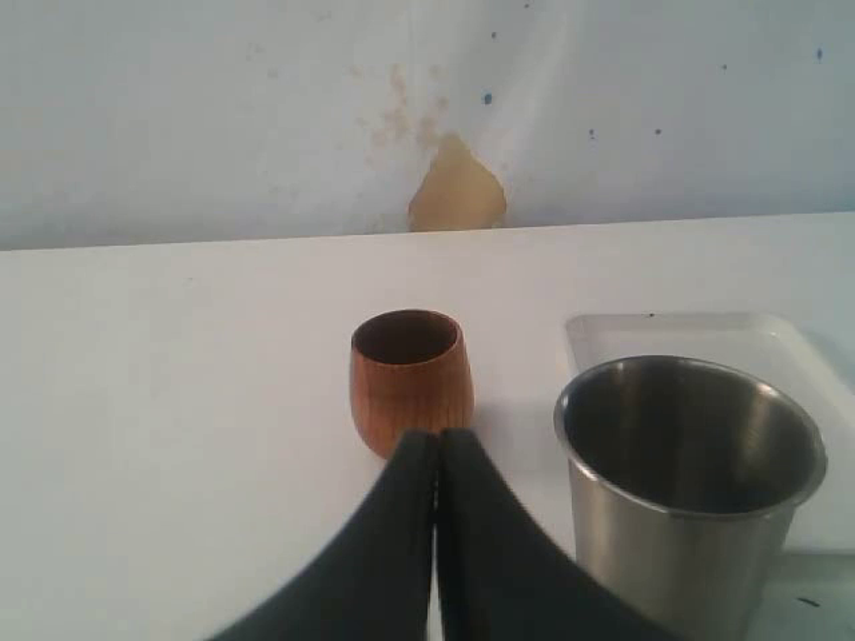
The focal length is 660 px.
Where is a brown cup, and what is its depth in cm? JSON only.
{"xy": [410, 381], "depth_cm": 35.3}
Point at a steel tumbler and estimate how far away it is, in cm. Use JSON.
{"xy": [688, 493], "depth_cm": 32.6}
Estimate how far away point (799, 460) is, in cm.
25.9
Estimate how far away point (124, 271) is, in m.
0.667
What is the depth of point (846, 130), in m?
0.674
